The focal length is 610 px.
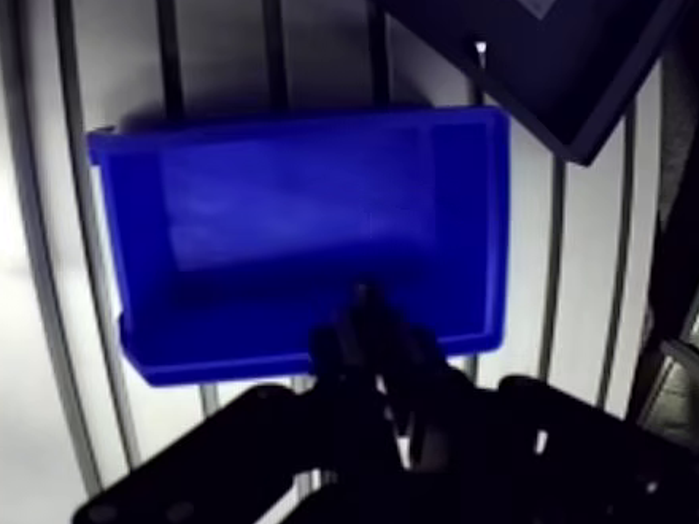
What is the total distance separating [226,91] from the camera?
277 millimetres

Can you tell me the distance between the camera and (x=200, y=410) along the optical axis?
1.065 feet

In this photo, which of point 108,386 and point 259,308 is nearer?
point 259,308

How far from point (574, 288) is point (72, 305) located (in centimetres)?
28.3

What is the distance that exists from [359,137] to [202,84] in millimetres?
80

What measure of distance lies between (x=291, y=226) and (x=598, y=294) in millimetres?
191

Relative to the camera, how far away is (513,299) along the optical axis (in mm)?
338

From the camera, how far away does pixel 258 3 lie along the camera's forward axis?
0.27 metres

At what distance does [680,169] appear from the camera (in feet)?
4.70

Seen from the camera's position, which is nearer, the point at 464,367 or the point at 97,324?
the point at 97,324

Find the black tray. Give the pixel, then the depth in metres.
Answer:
(542, 48), 0.292 metres

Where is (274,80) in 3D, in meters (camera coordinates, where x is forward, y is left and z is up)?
(0.286, 0.035, 0.089)

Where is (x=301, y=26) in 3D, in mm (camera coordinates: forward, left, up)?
(275, 21, 112)

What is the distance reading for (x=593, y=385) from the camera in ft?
1.21

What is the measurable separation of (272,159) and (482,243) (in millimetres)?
107

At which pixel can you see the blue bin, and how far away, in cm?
(289,221), 30.0 cm

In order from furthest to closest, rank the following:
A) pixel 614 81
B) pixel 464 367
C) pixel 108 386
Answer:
pixel 464 367, pixel 108 386, pixel 614 81

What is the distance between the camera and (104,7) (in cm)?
25.4

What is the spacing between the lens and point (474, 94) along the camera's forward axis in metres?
0.30
